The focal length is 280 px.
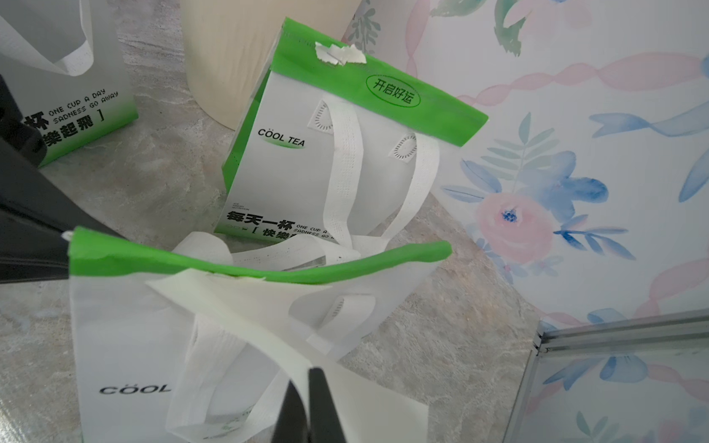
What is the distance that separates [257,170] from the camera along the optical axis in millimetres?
267

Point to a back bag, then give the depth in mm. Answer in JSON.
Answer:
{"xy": [288, 177], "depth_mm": 285}

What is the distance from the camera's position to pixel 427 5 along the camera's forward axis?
0.510 m

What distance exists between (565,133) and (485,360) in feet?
1.222

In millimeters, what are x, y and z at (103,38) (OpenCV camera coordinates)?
(-285, -195, 284)

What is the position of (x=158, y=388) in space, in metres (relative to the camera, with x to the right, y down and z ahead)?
(-0.100, 0.080, 0.133)

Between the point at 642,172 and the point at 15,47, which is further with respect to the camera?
the point at 642,172

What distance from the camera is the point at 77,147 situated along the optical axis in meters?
0.324

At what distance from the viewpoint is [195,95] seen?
44.0 centimetres

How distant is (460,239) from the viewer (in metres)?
0.640

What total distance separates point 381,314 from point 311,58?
16.8cm

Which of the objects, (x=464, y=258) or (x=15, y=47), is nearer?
(x=15, y=47)

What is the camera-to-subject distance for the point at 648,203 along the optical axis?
48.0cm

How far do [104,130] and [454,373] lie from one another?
62.7cm

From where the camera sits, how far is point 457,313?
1.786 ft

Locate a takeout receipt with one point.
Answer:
[236, 313]

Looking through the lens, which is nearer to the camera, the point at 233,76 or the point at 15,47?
the point at 15,47

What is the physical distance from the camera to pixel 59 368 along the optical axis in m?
0.248

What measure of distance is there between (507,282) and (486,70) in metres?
0.398
